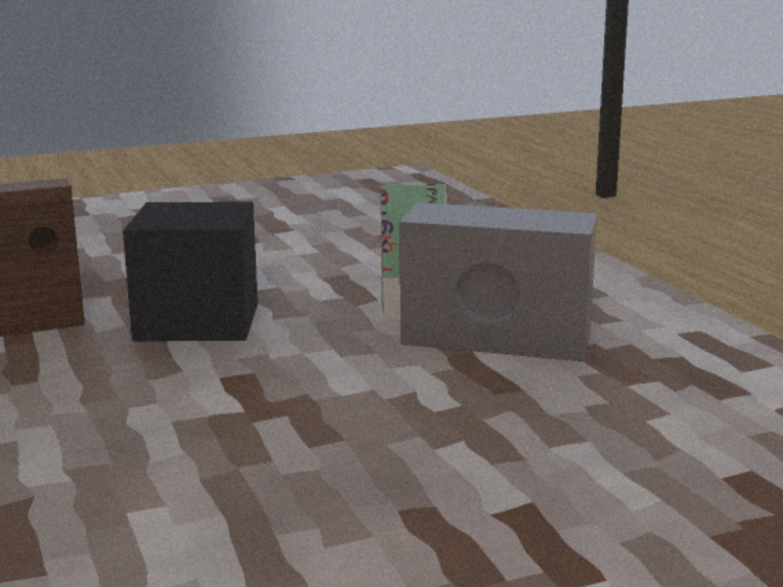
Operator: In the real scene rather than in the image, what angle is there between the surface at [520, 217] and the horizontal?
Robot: Approx. 0 deg
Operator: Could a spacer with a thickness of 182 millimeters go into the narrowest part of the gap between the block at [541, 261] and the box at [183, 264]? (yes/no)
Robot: No
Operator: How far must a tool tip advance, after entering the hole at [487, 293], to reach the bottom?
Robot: Approx. 9 millimeters
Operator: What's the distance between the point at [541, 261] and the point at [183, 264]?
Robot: Approx. 209 millimeters
